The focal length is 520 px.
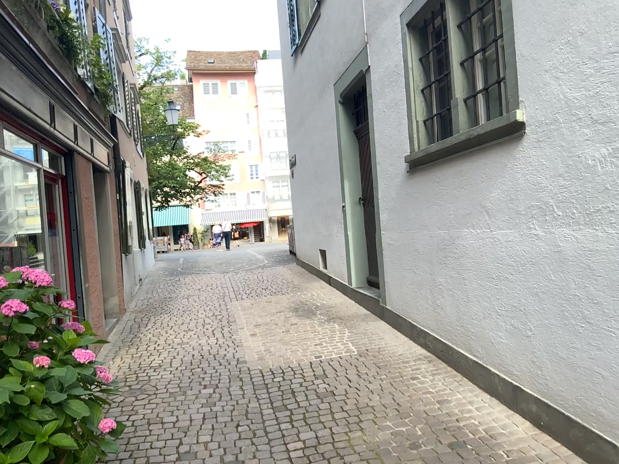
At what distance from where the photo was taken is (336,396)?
3.94m

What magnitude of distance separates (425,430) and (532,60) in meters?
2.31

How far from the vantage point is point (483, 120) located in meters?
3.67

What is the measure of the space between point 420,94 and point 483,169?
1.45 m

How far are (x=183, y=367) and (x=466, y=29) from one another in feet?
12.7

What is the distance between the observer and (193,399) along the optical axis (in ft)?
13.4

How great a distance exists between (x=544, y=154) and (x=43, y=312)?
2.75m

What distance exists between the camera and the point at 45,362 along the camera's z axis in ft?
7.17

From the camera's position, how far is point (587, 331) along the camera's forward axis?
267 cm

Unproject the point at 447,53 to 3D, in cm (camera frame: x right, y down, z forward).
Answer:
(119, -149, 430)

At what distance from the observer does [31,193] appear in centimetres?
426

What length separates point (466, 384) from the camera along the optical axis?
12.9 ft

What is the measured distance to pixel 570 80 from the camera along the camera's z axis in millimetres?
2654

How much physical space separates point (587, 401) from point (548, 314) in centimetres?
50

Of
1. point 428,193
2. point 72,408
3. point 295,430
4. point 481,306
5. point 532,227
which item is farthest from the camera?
point 428,193

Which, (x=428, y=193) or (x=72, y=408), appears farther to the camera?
(x=428, y=193)

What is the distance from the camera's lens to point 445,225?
428cm

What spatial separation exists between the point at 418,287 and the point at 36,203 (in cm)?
351

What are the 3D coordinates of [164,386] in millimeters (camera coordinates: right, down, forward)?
(-1194, 1319, 4406)

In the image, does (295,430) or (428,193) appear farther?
(428,193)

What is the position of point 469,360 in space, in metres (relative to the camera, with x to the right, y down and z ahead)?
(1.27, 0.99, 3.99)

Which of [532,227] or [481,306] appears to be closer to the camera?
[532,227]

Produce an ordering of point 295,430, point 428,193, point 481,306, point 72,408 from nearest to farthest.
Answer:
point 72,408 < point 295,430 < point 481,306 < point 428,193
